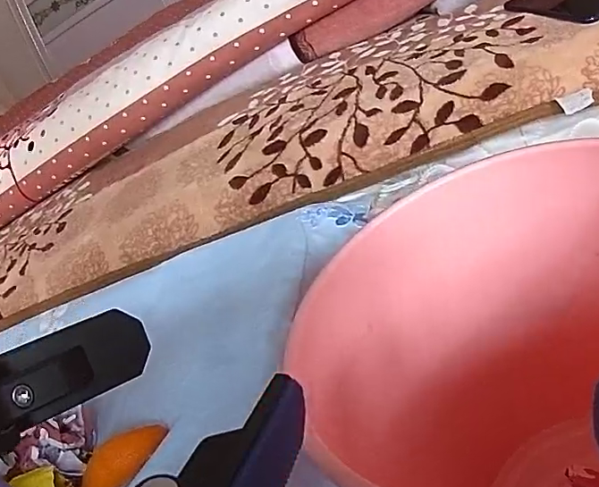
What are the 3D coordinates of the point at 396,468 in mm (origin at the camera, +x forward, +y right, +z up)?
(266, 45, -117)

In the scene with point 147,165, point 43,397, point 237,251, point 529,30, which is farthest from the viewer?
point 147,165

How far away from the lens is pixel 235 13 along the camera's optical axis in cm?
67.3

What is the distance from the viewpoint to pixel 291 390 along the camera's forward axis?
11.7cm

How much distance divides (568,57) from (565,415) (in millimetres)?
312

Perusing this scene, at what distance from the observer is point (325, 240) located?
0.378 m

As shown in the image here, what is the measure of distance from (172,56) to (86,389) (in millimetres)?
656

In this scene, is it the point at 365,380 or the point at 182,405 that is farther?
the point at 182,405

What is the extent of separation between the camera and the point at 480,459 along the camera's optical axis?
0.326 metres

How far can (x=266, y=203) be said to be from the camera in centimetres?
52.2

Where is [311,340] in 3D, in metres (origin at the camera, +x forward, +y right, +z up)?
(0.256, 0.005, -0.045)

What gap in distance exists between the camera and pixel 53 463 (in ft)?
0.947

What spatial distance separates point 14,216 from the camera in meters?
0.874

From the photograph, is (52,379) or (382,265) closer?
(52,379)

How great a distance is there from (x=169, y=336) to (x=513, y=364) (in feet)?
0.785

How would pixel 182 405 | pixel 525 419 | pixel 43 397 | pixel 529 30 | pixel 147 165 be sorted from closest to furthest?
pixel 43 397 → pixel 182 405 → pixel 525 419 → pixel 529 30 → pixel 147 165

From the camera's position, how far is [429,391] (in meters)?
0.321

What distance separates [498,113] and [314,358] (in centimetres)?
30.8

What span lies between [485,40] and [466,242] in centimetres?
30.6

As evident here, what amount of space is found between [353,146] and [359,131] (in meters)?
0.016

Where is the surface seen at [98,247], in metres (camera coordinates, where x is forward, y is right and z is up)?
(0.598, -0.230, -0.005)

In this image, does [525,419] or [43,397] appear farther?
[525,419]

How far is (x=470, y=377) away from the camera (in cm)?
33.9
